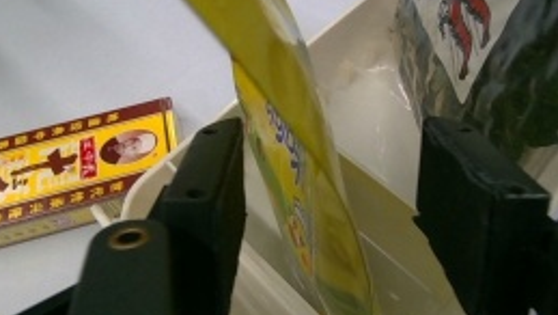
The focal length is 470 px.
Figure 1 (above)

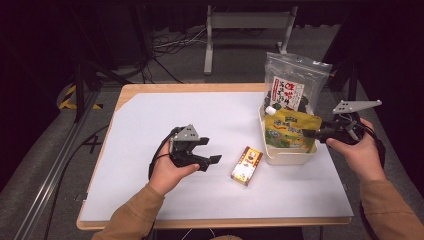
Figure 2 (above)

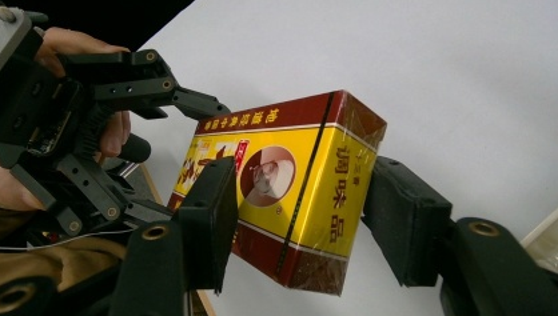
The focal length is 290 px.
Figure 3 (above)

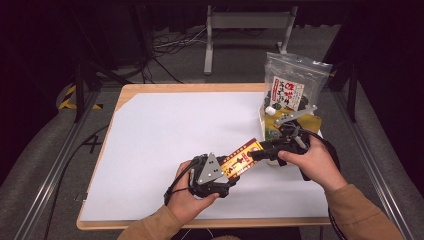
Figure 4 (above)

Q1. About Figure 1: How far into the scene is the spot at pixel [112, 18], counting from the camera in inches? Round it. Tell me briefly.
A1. Somewhere near 14 inches.

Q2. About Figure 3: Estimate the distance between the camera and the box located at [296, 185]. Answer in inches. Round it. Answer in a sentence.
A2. The camera is 4 inches from the box located at [296, 185].

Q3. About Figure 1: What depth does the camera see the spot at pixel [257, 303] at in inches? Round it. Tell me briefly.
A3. Depth: 9 inches.

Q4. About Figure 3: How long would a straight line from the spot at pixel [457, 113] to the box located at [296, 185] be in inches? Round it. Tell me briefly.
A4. Around 8 inches.

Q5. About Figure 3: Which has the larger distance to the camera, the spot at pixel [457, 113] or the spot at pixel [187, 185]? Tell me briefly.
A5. Farther: the spot at pixel [457, 113]

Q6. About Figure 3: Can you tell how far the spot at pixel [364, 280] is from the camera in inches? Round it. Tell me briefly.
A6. Estimated at 8 inches.

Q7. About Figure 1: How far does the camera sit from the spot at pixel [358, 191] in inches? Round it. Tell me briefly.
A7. Roughly 9 inches.

